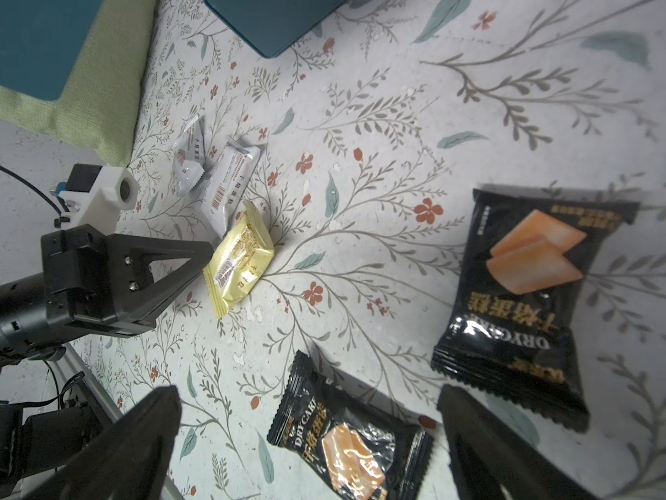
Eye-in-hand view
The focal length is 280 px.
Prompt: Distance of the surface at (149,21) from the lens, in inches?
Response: Around 19.1 inches.

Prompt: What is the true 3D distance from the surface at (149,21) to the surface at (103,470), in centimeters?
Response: Around 68.2 centimeters.

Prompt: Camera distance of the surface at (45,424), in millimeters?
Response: Around 315 millimeters.

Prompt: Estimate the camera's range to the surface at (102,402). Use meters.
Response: Around 0.352 meters.

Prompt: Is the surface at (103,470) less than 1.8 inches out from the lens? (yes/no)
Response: No.

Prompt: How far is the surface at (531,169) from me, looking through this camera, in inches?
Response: Around 5.5 inches.

